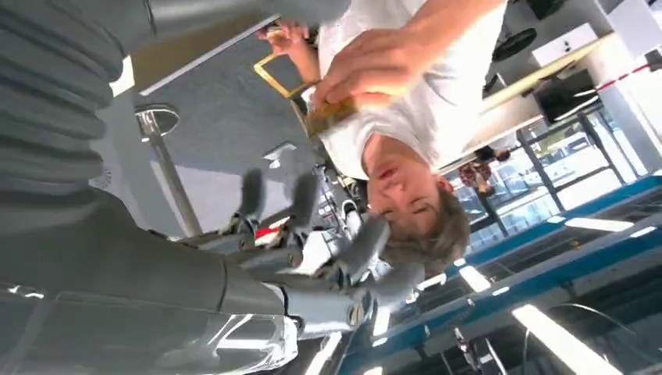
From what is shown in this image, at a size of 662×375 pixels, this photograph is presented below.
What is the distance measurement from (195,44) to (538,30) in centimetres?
297.4

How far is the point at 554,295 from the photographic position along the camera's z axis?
3.477 meters

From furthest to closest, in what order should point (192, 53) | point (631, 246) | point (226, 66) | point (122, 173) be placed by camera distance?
point (631, 246)
point (226, 66)
point (122, 173)
point (192, 53)

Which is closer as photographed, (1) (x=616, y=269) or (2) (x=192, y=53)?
(2) (x=192, y=53)

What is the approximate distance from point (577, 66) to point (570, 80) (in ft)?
0.335

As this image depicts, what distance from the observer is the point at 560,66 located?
2.307 m

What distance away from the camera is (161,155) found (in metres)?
1.931

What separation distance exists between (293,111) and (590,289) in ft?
11.405

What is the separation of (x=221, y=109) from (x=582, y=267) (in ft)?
12.290

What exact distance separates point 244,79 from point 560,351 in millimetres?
2752

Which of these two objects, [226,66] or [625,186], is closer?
[226,66]

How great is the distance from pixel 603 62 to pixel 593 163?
7.805 ft

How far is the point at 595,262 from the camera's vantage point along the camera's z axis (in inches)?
133.09

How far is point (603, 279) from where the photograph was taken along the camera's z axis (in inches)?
135.32

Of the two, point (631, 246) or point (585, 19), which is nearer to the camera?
point (585, 19)

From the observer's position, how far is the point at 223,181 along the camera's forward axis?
3486 mm

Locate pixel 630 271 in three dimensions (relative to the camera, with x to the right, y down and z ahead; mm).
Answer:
(2993, 819, 3350)

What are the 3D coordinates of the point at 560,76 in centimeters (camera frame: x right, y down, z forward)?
(168.7, -83.9, 246.9)

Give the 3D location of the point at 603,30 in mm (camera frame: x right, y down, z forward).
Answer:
(1852, -1082, 2277)

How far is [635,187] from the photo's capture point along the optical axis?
408.6cm

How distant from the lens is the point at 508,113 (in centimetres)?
264.2

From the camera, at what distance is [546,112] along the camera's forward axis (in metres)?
2.541

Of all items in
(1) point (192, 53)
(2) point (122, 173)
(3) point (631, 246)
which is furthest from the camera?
(3) point (631, 246)
